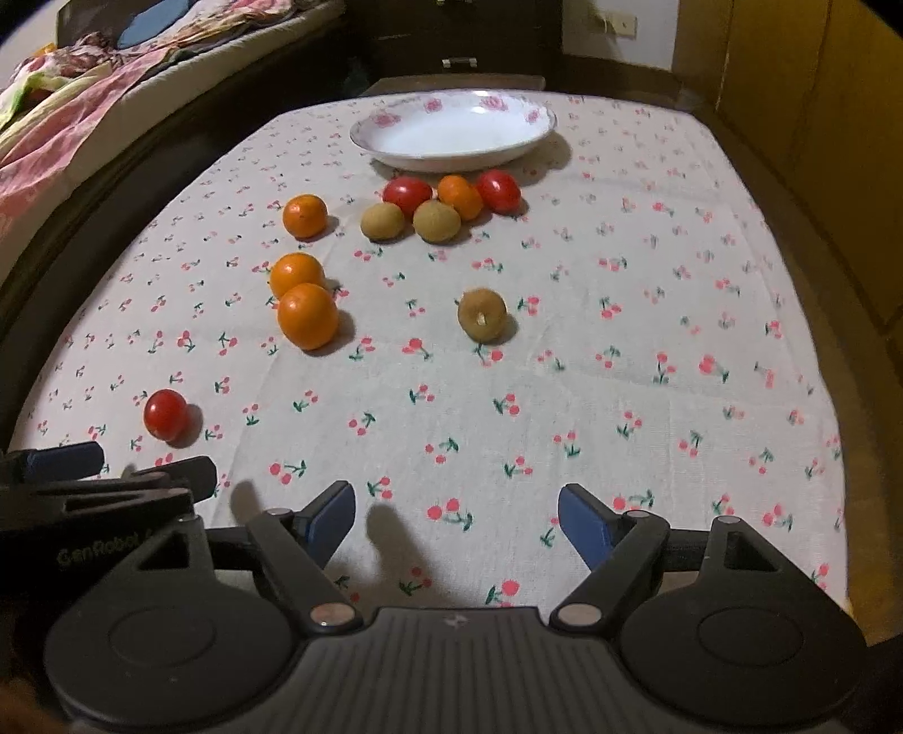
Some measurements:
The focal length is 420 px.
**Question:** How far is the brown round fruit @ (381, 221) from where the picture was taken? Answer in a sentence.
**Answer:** Relative to the camera, the brown round fruit @ (381, 221) sits at a depth of 263 millimetres.

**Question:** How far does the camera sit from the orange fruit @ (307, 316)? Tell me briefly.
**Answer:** The scene depth at the orange fruit @ (307, 316) is 209 millimetres.

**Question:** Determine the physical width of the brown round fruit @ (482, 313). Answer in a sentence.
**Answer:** A gripper closing on the brown round fruit @ (482, 313) needs an opening of about 25 millimetres.

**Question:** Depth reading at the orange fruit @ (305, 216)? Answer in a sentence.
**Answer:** Relative to the camera, the orange fruit @ (305, 216) sits at a depth of 273 millimetres.

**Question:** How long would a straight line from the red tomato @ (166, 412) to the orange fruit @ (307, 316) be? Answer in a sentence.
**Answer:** Taking depth into account, the red tomato @ (166, 412) and the orange fruit @ (307, 316) are 96 millimetres apart.

